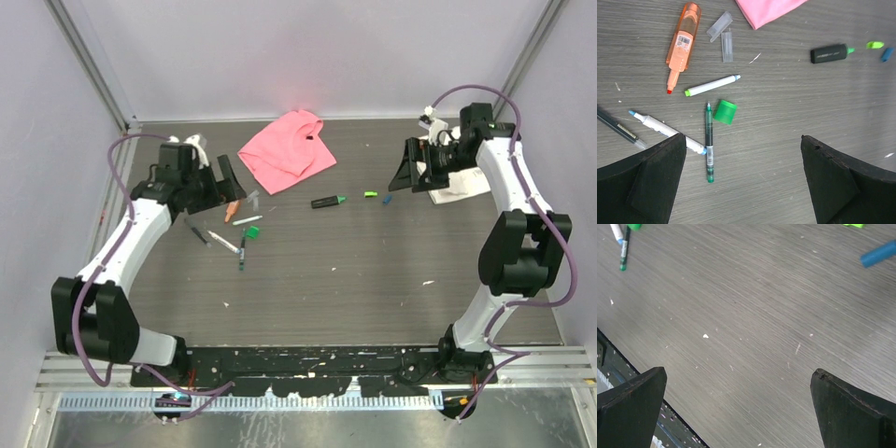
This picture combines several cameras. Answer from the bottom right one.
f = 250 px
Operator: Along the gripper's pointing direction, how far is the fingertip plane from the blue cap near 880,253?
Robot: around 12.4 centimeters
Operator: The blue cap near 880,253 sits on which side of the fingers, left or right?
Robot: right
